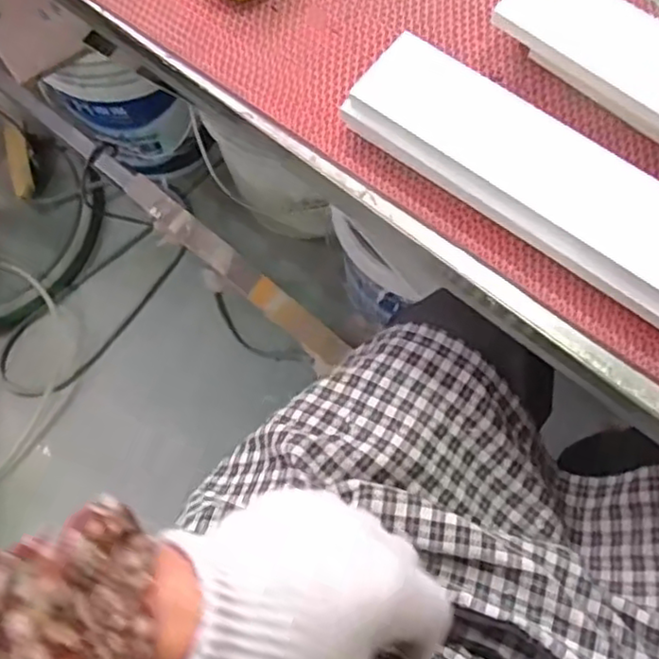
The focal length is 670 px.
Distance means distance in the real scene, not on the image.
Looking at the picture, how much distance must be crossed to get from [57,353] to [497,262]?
36.25 inches

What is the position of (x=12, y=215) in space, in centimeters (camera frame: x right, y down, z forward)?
(-54.5, -19.8, 114.2)

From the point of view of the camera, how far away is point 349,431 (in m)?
0.465

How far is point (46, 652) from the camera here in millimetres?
215

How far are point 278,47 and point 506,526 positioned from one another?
0.369m

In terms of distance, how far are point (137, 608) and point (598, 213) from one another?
0.308 m

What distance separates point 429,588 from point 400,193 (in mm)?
234

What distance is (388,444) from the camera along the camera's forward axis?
1.486 ft

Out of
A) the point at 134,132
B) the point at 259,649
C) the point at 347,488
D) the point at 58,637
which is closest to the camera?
the point at 58,637

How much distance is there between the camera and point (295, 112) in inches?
17.47

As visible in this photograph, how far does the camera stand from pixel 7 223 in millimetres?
1144

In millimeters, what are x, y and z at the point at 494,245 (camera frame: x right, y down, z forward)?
(102, -52, 406)

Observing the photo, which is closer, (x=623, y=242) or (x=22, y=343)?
(x=623, y=242)

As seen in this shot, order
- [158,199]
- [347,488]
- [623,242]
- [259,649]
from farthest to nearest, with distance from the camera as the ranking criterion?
[158,199]
[347,488]
[623,242]
[259,649]

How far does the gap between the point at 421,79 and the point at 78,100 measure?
0.788 metres

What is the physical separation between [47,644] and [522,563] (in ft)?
0.849

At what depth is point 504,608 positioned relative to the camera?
0.382 meters

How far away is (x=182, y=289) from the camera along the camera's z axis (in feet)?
3.775

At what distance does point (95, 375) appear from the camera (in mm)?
1129

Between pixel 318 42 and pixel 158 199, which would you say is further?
pixel 158 199

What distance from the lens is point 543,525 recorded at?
47.0cm

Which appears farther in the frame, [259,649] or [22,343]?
[22,343]

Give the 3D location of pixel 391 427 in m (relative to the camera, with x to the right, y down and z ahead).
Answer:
(0.043, 0.066, 0.459)
